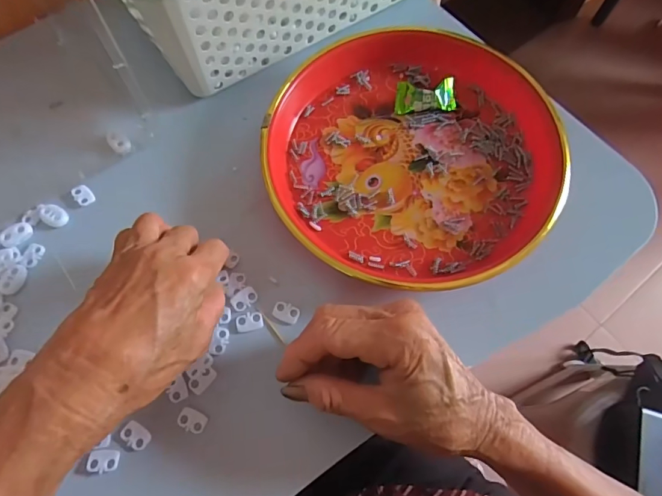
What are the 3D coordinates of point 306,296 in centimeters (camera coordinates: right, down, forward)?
(-1.7, 3.4, 30.5)

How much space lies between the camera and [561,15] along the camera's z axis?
4.877 feet

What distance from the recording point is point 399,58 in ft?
1.23

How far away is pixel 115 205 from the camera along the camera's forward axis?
33.3cm

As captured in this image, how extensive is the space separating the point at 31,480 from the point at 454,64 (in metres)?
0.39

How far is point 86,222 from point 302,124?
0.601 ft

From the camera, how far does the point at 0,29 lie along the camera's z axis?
1.298 ft

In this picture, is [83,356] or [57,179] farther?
[57,179]

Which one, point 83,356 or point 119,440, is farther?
point 119,440

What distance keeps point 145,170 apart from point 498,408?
0.990 feet

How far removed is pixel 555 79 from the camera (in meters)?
1.57

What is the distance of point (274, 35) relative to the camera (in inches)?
13.71

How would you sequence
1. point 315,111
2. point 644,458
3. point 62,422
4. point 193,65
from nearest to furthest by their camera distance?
point 62,422 < point 193,65 < point 315,111 < point 644,458

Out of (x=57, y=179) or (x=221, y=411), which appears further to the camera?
(x=57, y=179)

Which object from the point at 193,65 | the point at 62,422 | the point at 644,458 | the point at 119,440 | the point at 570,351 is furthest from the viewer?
the point at 570,351

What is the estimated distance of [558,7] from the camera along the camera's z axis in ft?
4.81

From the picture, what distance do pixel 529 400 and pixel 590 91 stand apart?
1176mm

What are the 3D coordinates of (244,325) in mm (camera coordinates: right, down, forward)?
(-60, 54, 298)

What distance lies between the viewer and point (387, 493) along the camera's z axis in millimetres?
377

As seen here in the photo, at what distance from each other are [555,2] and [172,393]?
172.6cm

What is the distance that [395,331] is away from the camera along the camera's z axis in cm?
22.6

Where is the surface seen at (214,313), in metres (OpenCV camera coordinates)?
(-0.071, 0.040, 0.262)
